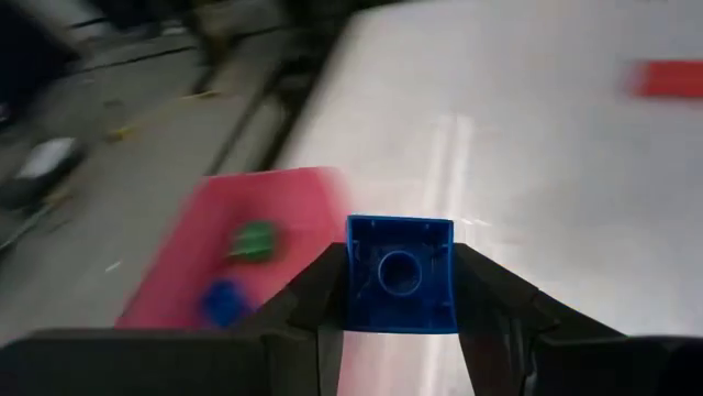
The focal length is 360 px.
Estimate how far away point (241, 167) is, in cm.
182.1
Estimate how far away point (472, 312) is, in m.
0.082
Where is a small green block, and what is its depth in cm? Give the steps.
Pixel: (253, 241)
Edge pixels: (251, 222), (251, 260)
Size in the image = 260 - 222 = 38 px
Real size ~ 3.1 cm
Depth = focal length * real size / size in the image = 360 * 3.1 / 38 = 29.4 cm
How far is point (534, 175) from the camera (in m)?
0.267
